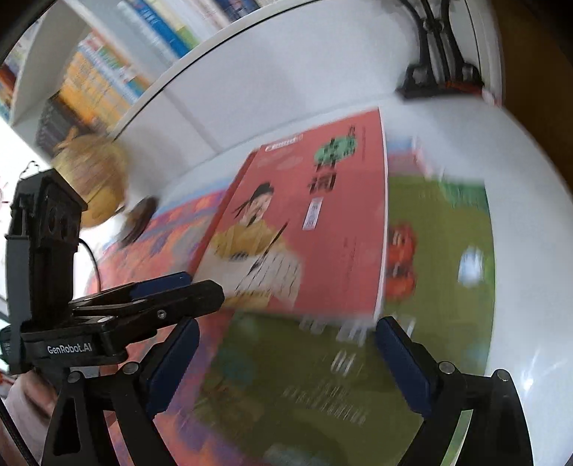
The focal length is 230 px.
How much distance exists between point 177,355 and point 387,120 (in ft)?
0.895

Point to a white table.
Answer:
(534, 290)

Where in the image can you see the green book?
(442, 234)

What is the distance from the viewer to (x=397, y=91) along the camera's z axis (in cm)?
22.6

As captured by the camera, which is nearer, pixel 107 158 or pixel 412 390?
pixel 412 390

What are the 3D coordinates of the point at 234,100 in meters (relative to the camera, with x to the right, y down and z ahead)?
(-0.071, -0.188, 0.279)

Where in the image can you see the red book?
[319, 234]

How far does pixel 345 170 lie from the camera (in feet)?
0.554

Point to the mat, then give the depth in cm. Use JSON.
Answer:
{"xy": [163, 230], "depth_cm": 31.0}

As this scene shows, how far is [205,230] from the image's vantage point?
0.807 feet

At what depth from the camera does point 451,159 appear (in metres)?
0.148

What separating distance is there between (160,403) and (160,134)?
0.397 metres

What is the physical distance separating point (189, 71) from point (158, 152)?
0.177 m

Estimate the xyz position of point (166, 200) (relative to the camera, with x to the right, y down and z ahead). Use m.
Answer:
(-0.223, -0.065, 0.384)

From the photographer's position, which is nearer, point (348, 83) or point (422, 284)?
point (422, 284)

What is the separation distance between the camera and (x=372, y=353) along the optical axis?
9.5cm

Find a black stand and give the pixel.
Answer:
(438, 74)

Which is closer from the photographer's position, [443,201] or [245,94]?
[443,201]

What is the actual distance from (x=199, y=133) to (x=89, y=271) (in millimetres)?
559

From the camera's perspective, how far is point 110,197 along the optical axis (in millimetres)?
322

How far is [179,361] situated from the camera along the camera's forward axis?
7.9cm

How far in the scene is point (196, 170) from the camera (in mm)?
383
